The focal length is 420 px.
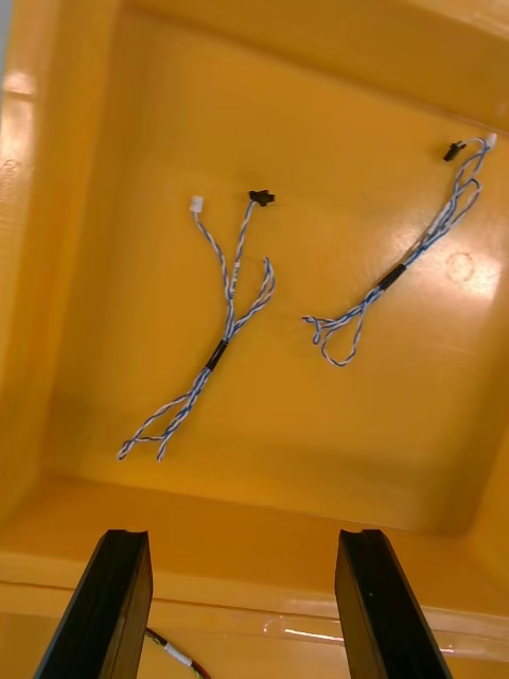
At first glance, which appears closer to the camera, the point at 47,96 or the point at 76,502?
the point at 47,96

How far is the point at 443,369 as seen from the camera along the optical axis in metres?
0.276

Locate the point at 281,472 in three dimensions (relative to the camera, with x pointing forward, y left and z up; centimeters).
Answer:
(27.5, -2.4, -8.8)

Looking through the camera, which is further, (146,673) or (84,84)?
(146,673)

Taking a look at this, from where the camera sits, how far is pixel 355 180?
0.245 meters

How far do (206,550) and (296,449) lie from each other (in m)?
0.083

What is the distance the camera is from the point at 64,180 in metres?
0.202

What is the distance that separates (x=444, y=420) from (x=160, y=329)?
0.652ft

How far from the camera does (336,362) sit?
26.5cm

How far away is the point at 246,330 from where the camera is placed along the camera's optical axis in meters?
0.253

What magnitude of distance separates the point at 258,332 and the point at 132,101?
14.5cm

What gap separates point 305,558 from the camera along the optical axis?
244mm

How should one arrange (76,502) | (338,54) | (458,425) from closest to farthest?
(338,54), (76,502), (458,425)

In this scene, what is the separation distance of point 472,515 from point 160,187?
12.09 inches

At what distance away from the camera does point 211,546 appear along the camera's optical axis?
0.234 m

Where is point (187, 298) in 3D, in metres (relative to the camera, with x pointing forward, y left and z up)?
(0.245, 0.034, 0.024)

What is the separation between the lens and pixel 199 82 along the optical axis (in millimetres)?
224

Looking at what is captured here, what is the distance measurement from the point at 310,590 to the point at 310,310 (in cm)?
15.6

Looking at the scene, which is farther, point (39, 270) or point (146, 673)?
point (146, 673)

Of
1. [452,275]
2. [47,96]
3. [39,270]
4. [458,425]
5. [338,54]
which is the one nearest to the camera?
[47,96]

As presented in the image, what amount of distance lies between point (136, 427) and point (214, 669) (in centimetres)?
19.4

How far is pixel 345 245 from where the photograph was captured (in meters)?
0.251

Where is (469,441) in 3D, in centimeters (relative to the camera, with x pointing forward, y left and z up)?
(28.9, -15.6, -7.1)
